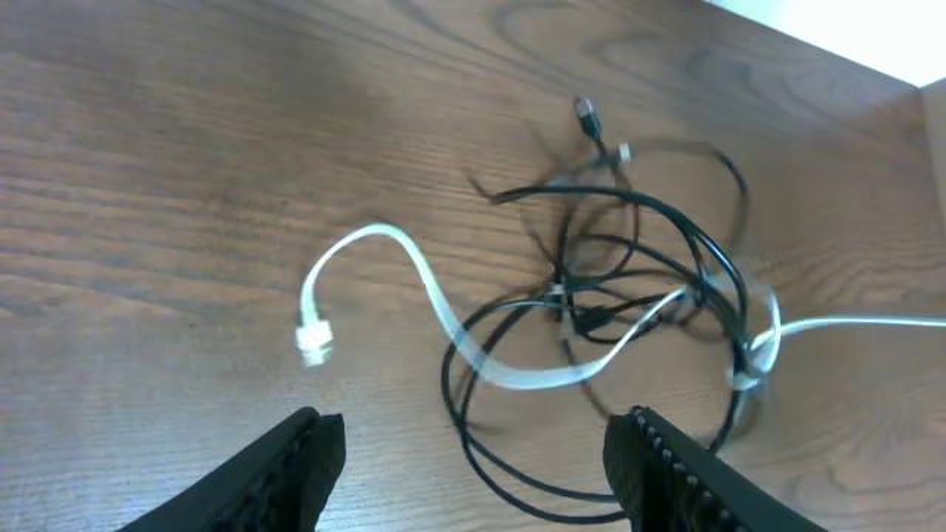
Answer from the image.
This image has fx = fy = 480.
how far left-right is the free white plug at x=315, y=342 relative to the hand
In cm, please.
Should be 10cm left.

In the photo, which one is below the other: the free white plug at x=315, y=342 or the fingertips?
The fingertips appear below the free white plug at x=315, y=342 in the photo.

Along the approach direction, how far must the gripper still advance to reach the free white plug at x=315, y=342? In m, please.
Something like 0.18m.

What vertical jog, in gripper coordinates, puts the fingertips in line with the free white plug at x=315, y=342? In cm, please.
Go 11cm down.

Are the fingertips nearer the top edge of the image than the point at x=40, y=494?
Yes.

